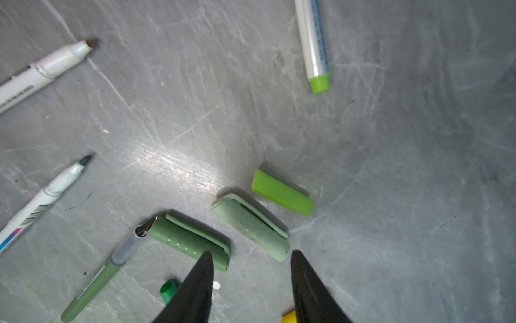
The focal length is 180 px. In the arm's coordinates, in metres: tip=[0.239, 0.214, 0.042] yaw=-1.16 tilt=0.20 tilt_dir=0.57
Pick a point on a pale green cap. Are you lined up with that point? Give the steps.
Pale green cap: pixel (251, 226)
Where the gripper would land: (254, 230)
Error right in the image ≈ -0.002 m
Error up in the image ≈ 0.001 m
Image right, in the arm's axes = (cos(yaw), sin(yaw)) = (cos(-1.16), sin(-1.16)) = (0.399, -0.917)
Image up, in the arm's axes = (-sin(yaw), cos(yaw)) = (0.917, 0.399)
Move = error right × image right + error up × image up = -0.002 × (0.399, -0.917) + 0.001 × (0.917, 0.399) = (0.000, 0.002) m
New position = tip + move = (0.239, 0.214) + (0.000, 0.002) = (0.239, 0.216) m
Distance to move = √(0.000² + 0.002²) = 0.002 m
Lined up (within 0.02 m)? 0.002 < 0.02, so yes
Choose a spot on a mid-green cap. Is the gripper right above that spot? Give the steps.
Mid-green cap: pixel (190, 240)
Where the gripper would land: (254, 230)
Error right in the image ≈ -0.043 m
Error up in the image ≈ -0.009 m
Image right, in the arm's axes = (cos(yaw), sin(yaw)) = (cos(-1.16), sin(-1.16)) = (0.399, -0.917)
Image up, in the arm's axes = (-sin(yaw), cos(yaw)) = (0.917, 0.399)
Move = error right × image right + error up × image up = -0.043 × (0.399, -0.917) + (-0.009) × (0.917, 0.399) = (-0.025, 0.036) m
New position = tip + move = (0.239, 0.214) + (-0.025, 0.036) = (0.214, 0.250) m
Distance to move = √((-0.025)² + 0.036²) = 0.044 m
Lined up (within 0.02 m)? 0.044 ≥ 0.02, so no
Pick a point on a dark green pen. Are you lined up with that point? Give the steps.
Dark green pen: pixel (92, 285)
Where the gripper would land: (254, 230)
Error right in the image ≈ -0.119 m
Error up in the image ≈ -0.047 m
Image right, in the arm's axes = (cos(yaw), sin(yaw)) = (cos(-1.16), sin(-1.16)) = (0.399, -0.917)
Image up, in the arm's axes = (-sin(yaw), cos(yaw)) = (0.917, 0.399)
Move = error right × image right + error up × image up = -0.119 × (0.399, -0.917) + (-0.047) × (0.917, 0.399) = (-0.091, 0.090) m
New position = tip + move = (0.239, 0.214) + (-0.091, 0.090) = (0.148, 0.304) m
Distance to move = √((-0.091)² + 0.090²) = 0.128 m
Lined up (within 0.02 m)? 0.128 ≥ 0.02, so no
